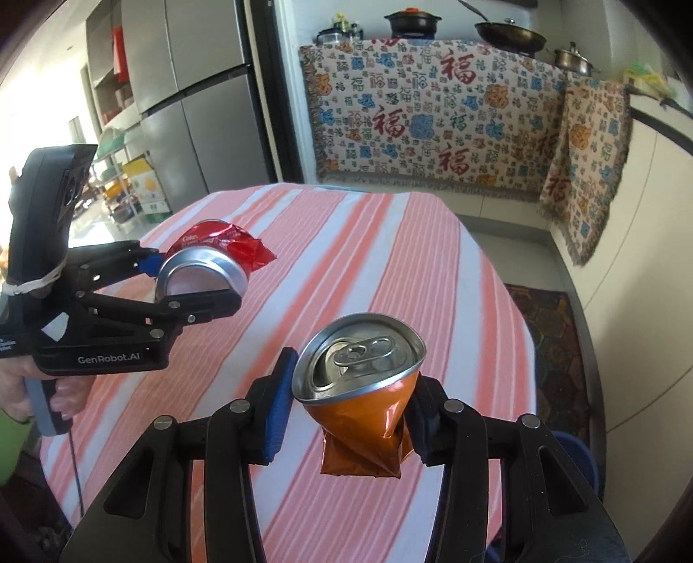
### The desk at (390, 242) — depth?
Approximately 31.2 centimeters.

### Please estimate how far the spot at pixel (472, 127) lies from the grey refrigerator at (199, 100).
Approximately 107.3 centimeters.

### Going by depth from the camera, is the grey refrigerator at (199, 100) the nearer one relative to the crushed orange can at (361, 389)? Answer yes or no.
No.

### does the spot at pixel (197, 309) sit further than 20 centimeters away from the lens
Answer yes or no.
No.

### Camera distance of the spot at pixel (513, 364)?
Approximately 18.3 centimeters.

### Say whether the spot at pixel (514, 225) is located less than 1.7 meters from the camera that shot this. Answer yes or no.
Yes.

